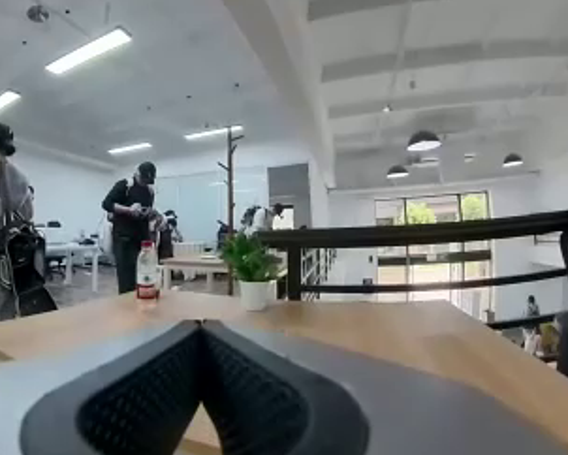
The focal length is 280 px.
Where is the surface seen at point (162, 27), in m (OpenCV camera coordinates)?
(-1.504, -2.708, 2.993)

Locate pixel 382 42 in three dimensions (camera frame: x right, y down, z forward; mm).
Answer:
(1725, -2826, 4044)

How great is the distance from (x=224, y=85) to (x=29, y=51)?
3532 mm

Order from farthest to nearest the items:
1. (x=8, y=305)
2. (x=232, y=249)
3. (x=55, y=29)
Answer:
(x=55, y=29), (x=8, y=305), (x=232, y=249)

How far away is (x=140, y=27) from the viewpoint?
287.2cm

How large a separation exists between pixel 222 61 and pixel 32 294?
4.290 metres

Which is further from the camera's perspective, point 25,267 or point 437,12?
point 437,12

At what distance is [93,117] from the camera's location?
5261mm

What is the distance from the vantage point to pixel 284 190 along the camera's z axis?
6.315 metres

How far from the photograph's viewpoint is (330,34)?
12.324ft

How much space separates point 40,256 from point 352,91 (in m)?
5.736

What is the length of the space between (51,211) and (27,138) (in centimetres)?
176.5

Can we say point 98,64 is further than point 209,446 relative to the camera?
Yes

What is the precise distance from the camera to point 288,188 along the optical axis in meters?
6.304

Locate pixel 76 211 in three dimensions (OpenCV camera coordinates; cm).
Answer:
(-481.4, -24.7, 548.9)

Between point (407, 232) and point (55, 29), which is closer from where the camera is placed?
point (407, 232)

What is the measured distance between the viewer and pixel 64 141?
494.4 cm

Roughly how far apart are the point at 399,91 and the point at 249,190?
3810 millimetres

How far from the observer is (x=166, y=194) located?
654.2 centimetres

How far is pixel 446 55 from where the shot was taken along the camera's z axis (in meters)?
4.327

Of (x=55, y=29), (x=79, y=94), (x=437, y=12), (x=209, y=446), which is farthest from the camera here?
(x=79, y=94)

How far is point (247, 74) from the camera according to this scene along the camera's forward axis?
4.633 metres

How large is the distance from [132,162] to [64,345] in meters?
7.010
